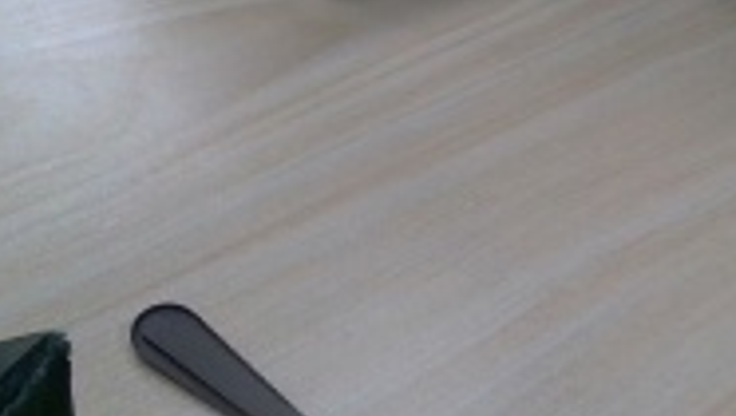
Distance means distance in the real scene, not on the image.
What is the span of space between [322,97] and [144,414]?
94 mm

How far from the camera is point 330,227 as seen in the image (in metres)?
0.186

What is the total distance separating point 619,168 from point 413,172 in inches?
2.05

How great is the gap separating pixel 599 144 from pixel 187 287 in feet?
0.357

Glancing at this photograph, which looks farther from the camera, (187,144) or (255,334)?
(187,144)

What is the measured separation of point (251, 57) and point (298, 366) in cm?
8.9

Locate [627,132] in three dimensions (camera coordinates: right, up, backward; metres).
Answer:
(0.066, 0.019, -0.221)

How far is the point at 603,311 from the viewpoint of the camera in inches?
7.12

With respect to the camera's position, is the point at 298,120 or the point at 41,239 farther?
the point at 298,120

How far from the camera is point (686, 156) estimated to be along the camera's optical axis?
21.8 cm

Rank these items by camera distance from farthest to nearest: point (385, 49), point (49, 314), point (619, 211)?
1. point (385, 49)
2. point (619, 211)
3. point (49, 314)

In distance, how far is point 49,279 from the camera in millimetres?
167

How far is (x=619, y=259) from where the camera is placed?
191 mm

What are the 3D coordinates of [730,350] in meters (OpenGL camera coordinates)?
(0.077, -0.030, -0.178)

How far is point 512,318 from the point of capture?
0.577 ft

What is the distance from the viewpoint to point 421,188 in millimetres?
198

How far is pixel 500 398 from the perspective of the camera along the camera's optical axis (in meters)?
0.163

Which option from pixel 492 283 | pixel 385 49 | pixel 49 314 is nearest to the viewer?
pixel 49 314

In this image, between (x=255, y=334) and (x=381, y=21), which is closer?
(x=255, y=334)

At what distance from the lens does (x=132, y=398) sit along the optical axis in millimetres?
152

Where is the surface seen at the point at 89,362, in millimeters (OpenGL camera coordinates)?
(-51, -28, -156)

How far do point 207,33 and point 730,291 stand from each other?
0.140 metres

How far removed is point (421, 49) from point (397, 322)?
88 millimetres
